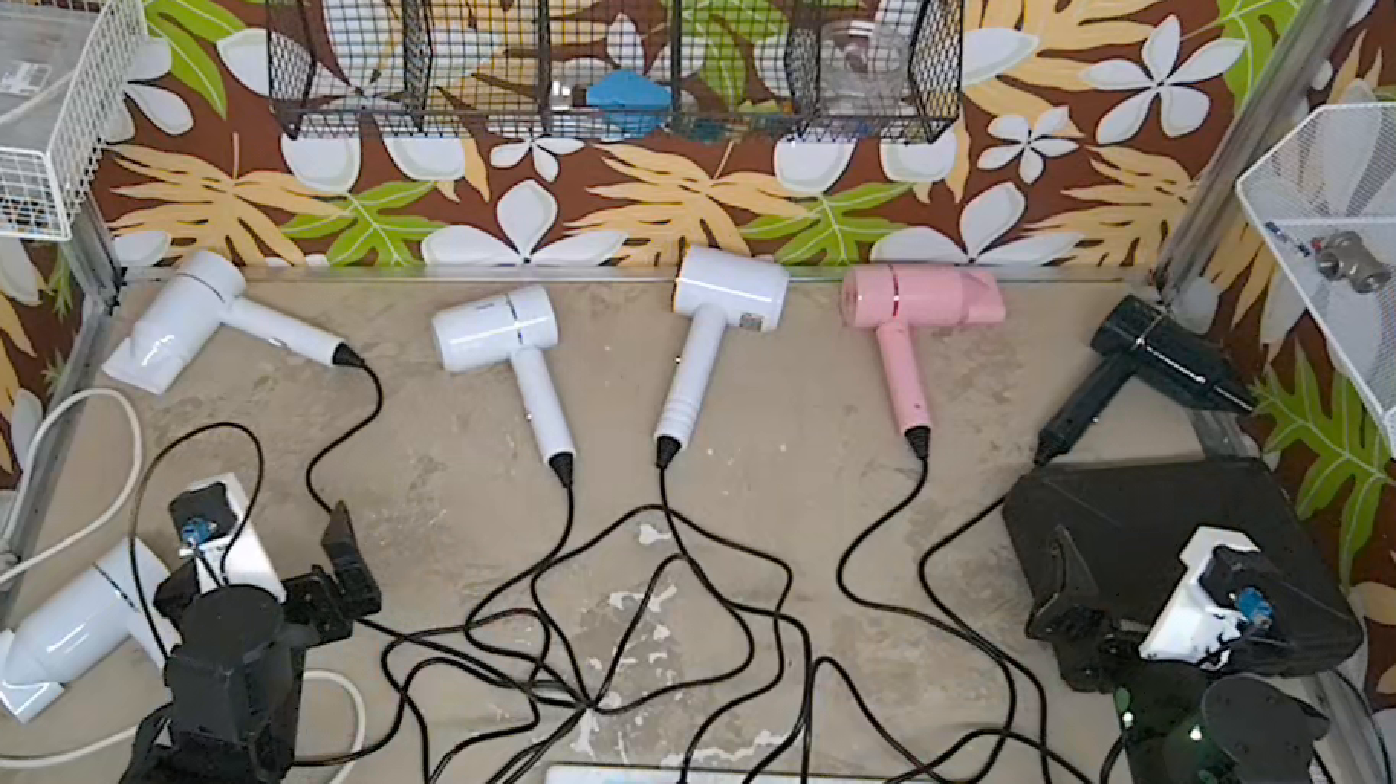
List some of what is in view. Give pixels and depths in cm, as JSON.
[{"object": "white hair dryer", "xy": [201, 298], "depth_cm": 114.2}, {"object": "black wire basket", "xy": [418, 14], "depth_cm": 98.3}, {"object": "black hair dryer", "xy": [1168, 353], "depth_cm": 111.5}, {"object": "pink hair dryer", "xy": [895, 300], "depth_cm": 113.5}]
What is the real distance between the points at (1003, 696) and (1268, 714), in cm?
32.3
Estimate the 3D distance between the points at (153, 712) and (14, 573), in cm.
44.0
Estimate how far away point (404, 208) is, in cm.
120.6
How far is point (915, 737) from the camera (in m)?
0.913
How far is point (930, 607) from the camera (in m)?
0.981
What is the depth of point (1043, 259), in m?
1.267
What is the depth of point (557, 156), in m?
1.156
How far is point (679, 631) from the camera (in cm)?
97.2
